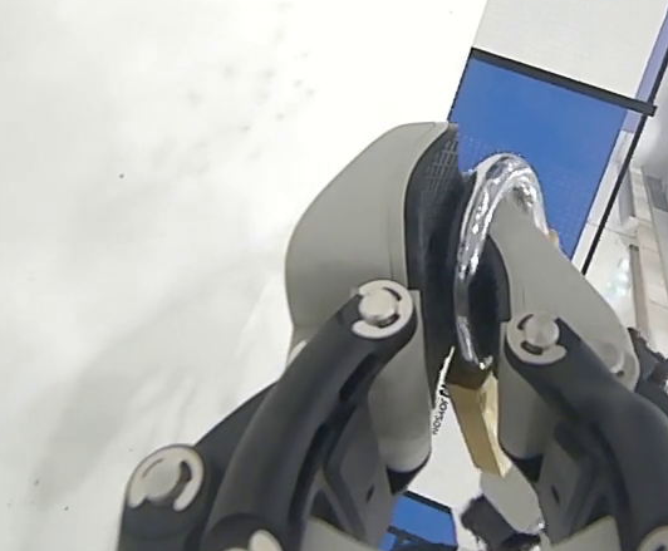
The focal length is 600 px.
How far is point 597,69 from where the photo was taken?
291.7cm

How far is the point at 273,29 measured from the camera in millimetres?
247

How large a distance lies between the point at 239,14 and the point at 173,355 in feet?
0.542

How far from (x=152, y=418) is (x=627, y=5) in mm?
3195

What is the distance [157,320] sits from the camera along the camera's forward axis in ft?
0.923

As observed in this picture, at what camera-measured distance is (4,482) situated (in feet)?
0.782

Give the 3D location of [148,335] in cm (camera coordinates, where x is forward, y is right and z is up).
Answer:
(28.0, -7.6, -2.4)

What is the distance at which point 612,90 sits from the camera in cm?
292.4

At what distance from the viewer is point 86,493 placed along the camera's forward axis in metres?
0.302

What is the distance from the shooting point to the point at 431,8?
17.52 inches

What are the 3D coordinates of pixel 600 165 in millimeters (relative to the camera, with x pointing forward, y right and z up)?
(3098, 1466, 596)

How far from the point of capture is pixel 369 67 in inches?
14.74

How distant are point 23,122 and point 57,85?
0.012 metres

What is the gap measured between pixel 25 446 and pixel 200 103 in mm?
133
